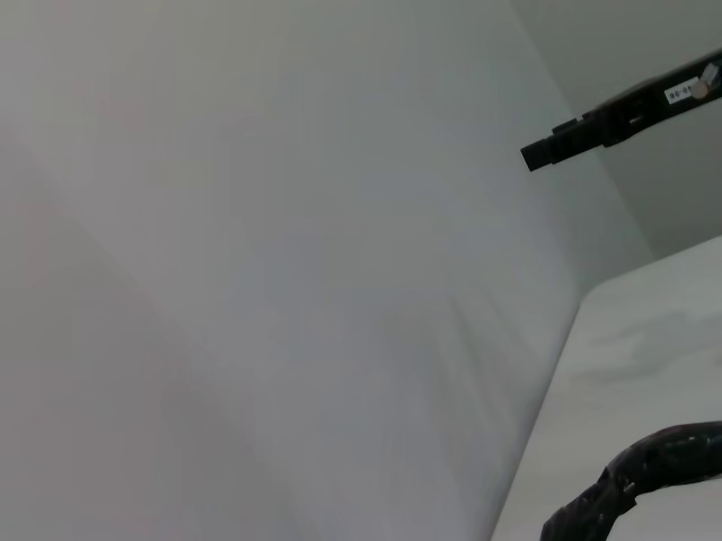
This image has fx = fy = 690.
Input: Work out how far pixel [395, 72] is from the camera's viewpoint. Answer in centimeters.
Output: 61.8 cm.
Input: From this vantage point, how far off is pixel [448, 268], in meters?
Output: 0.589 m.
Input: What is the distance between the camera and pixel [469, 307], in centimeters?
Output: 59.7 cm.
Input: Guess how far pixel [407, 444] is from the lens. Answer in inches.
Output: 19.1 in.
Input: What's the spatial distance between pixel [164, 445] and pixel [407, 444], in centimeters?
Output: 20.1 cm.
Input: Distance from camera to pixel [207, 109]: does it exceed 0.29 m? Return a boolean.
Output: True
